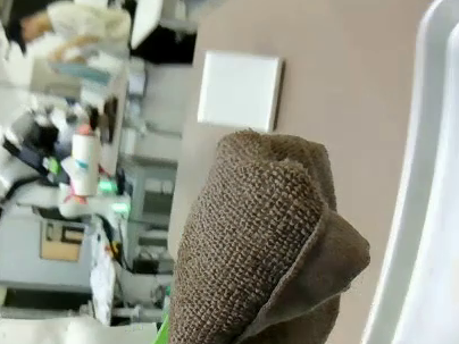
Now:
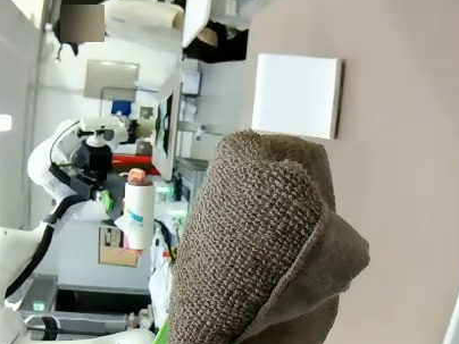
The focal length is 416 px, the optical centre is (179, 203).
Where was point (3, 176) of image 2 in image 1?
out of view
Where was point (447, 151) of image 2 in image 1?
[372, 141]
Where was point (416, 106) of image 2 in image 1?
[346, 102]
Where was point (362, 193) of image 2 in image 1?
hidden
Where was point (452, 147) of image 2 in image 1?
[377, 137]
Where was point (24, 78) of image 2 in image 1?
out of view
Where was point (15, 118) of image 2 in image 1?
out of view
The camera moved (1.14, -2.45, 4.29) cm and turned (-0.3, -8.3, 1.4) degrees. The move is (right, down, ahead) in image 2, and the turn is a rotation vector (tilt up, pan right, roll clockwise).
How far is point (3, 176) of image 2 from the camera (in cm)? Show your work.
Same point in image 1: out of view, so can't triangulate
Estimated depth ≈ 460.4 cm
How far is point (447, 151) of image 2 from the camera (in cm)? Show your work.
Same point in image 1: (372, 141)
Lens distortion: too large to triangulate
Estimated depth ≈ 31.0 cm
